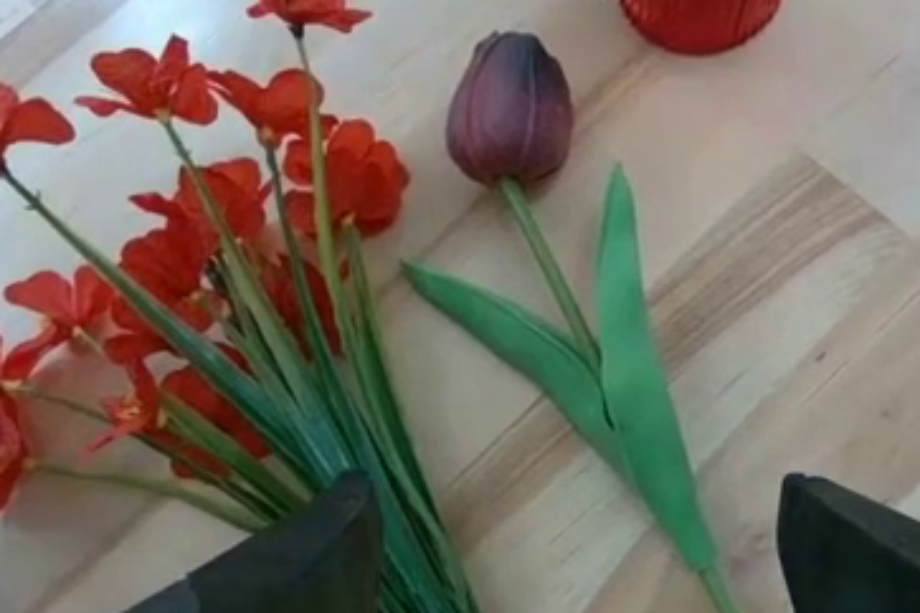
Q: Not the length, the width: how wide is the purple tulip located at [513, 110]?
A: 3 cm.
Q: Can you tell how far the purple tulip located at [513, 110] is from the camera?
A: 22 cm.
